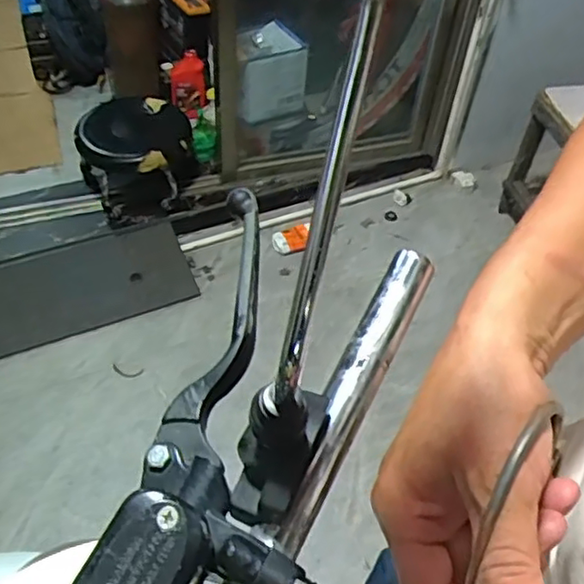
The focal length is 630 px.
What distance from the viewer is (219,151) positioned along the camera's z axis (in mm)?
1938

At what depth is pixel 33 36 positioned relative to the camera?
6.937 ft

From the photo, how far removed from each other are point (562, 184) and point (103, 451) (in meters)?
1.23

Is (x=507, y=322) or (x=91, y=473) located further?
(x=91, y=473)

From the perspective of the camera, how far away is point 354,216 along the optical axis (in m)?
1.95

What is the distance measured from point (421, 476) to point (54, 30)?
2153 millimetres

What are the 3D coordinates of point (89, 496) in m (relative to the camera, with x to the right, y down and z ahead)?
(-0.425, 0.429, 1.300)

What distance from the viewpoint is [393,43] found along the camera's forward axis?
198.3 cm

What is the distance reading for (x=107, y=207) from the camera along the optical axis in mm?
1758

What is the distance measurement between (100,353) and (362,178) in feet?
3.21

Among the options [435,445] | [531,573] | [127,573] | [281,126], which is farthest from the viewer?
[281,126]

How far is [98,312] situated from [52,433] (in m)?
0.34

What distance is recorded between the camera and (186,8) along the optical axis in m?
1.97

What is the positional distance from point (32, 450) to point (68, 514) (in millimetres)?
169

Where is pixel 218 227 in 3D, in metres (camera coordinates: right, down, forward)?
(-0.215, -0.187, 1.811)

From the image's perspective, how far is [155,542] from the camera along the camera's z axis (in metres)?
0.22

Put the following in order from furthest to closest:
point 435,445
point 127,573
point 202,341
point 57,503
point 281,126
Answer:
point 281,126 > point 202,341 > point 57,503 > point 435,445 > point 127,573

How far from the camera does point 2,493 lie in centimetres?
125.4

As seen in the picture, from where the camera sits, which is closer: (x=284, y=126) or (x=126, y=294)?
(x=126, y=294)

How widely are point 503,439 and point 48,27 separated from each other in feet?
7.17

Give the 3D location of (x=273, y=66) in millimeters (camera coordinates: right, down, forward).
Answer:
(-51, -606, 1680)

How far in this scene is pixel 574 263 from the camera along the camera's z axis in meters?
0.32

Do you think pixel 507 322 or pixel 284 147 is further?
pixel 284 147
